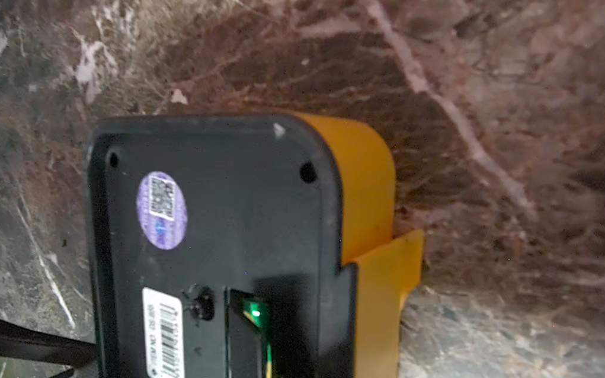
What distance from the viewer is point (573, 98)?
0.10 metres

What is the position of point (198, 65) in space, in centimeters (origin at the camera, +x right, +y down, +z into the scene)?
(-4.1, -4.5, 15.6)

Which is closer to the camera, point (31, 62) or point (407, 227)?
point (407, 227)

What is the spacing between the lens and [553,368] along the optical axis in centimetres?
10.7

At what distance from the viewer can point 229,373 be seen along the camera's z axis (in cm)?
11.3

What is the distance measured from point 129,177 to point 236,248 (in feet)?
0.15

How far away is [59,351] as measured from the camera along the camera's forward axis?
15.7 cm

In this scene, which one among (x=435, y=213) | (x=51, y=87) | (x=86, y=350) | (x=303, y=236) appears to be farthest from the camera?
(x=51, y=87)

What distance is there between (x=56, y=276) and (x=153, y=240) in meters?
0.15

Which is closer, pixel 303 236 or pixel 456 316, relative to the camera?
pixel 303 236

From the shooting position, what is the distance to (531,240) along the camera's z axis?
107mm

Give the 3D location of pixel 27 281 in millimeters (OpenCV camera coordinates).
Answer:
(-186, 59, 250)

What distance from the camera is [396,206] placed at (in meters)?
0.12

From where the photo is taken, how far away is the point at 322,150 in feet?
0.28

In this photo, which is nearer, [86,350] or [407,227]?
[407,227]

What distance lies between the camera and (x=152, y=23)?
0.17m

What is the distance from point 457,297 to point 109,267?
0.11m

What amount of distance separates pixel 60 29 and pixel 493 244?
21.6cm

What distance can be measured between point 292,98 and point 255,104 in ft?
0.05

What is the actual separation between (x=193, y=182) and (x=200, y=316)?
0.121 ft

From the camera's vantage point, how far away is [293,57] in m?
0.14

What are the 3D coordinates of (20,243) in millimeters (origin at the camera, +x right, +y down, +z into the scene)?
(-189, 34, 248)

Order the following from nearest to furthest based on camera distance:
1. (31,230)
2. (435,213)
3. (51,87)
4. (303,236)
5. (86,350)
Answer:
(303,236), (435,213), (86,350), (51,87), (31,230)
